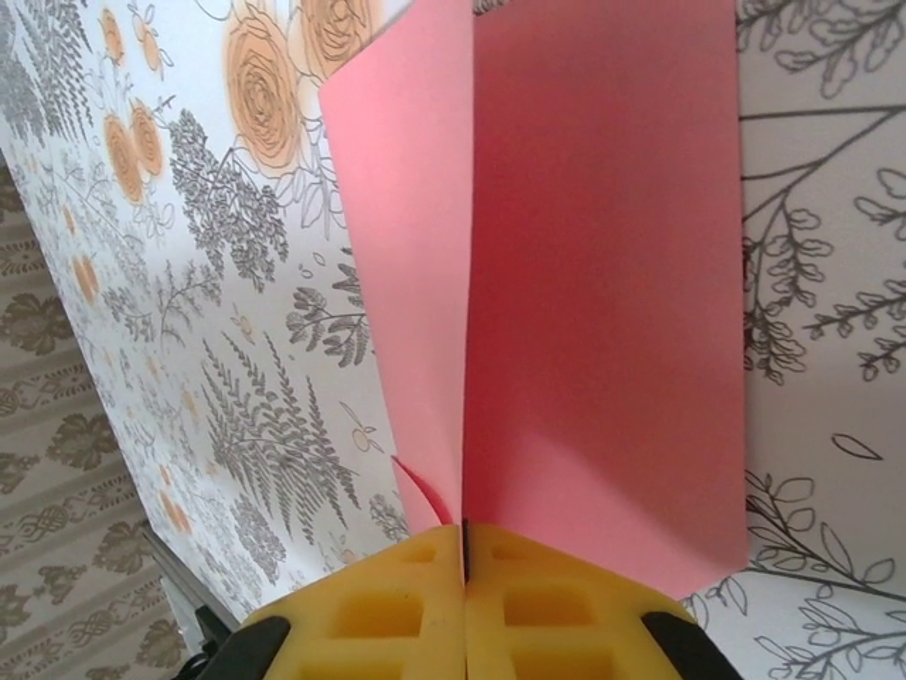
vertical offset of the pink paper located at x=605, y=367 from the tool axis in the tool frame?
A) down by 0.026 m
B) up by 0.026 m
B
The pink paper located at x=605, y=367, relative to the gripper: left side or right side?
A) left
B) right
B
How far does the TCP still need to travel forward to reach the level of the pink paper located at x=605, y=367?
A) 0.034 m
B) 0.016 m
B
